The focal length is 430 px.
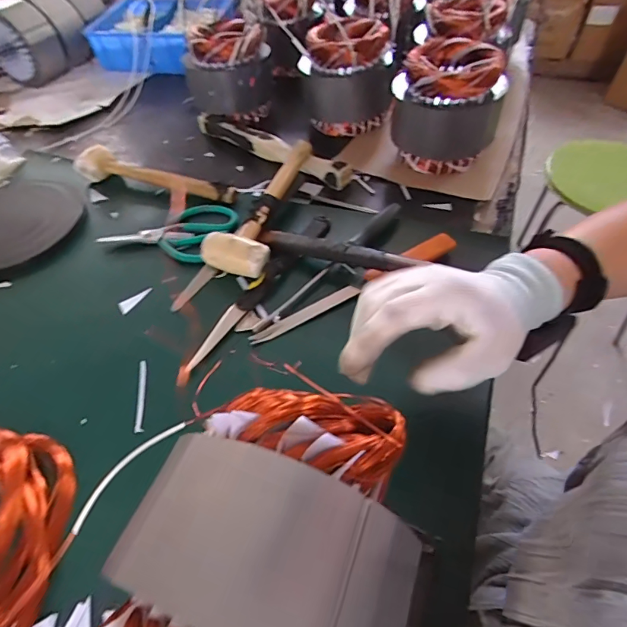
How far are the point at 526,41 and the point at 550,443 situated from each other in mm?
998

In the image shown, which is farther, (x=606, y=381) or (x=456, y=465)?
(x=606, y=381)

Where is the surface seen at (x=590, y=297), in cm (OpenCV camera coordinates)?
(22.2, -1.3, 34.3)

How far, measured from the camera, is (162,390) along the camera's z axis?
44.5 cm

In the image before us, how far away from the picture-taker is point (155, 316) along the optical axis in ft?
1.645

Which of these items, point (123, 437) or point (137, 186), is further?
point (137, 186)

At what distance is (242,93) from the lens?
2.519ft

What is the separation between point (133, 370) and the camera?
0.456 meters

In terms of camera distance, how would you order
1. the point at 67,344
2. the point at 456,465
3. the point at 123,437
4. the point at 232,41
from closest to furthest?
the point at 123,437, the point at 67,344, the point at 456,465, the point at 232,41

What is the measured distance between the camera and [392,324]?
25.9cm

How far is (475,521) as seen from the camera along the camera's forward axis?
1.746ft

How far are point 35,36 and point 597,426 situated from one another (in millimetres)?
1704

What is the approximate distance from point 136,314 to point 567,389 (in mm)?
1245

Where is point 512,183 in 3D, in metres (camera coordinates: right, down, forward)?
(0.294, -0.192, 0.633)

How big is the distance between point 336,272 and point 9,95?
0.997m

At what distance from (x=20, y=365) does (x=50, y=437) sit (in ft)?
0.385

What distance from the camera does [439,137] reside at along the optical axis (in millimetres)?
640

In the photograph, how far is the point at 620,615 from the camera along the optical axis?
0.749ft

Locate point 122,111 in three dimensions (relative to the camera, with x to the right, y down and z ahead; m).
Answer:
(-0.401, -0.423, 0.899)

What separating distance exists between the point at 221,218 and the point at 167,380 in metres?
0.262

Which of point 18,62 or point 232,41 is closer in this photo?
point 232,41

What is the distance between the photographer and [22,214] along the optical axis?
2.224 ft

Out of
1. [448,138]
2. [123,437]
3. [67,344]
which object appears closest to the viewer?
[123,437]
